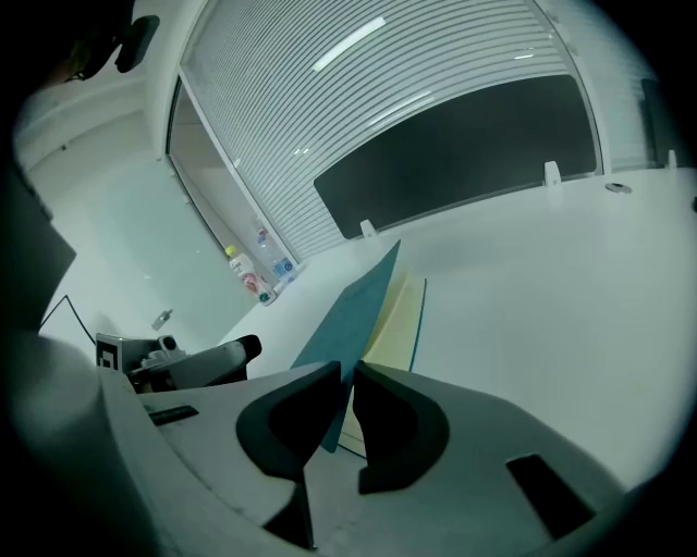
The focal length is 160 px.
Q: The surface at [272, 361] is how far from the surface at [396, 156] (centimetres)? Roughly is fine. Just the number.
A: 51
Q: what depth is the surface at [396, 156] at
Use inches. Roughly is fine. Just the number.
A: 14
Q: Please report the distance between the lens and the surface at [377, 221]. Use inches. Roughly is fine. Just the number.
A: 19
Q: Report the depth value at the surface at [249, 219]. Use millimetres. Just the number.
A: 1740
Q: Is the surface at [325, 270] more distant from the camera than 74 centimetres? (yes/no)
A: no
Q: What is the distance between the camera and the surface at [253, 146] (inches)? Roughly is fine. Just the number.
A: 21
